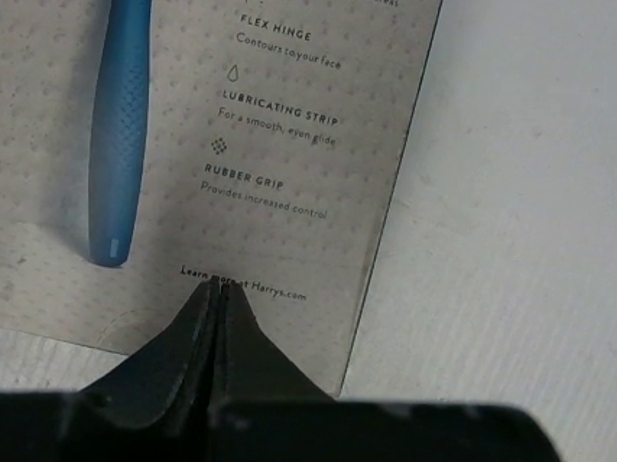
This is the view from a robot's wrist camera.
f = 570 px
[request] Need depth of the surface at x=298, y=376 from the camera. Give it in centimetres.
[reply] 8.7 centimetres or so.
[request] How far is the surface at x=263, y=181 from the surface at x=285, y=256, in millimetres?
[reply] Straight line: 21 millimetres.
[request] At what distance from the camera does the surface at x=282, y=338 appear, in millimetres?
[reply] 157 millimetres from the camera.
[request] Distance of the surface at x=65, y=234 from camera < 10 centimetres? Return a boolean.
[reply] False
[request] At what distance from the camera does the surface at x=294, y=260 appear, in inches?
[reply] 6.1 inches.
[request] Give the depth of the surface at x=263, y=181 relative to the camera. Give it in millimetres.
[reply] 150 millimetres from the camera.
